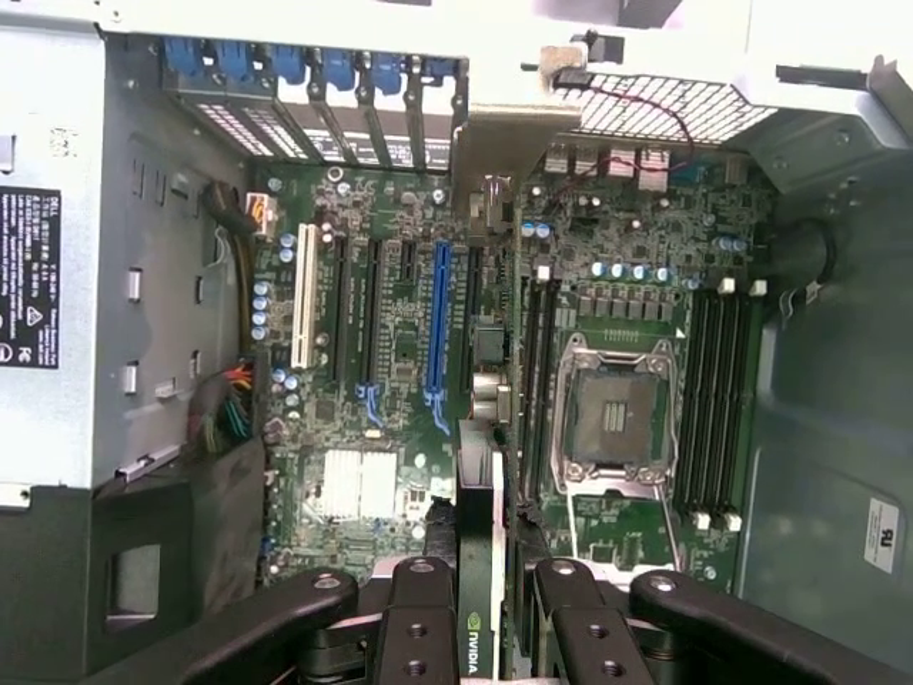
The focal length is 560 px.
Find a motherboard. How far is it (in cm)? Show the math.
Location: (385, 303)
Endpoints: (273, 368), (752, 373)
Size in the image = √((752 - 273)² + (373 - 368)²) = 479 px
Actual size ≈ 30.3 cm
Depth = focal length × actual size / size in the image = 560 × 30.3 / 479 = 35.4 cm
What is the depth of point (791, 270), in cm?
33.2
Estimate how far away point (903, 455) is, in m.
0.24
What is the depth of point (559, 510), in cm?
35.8
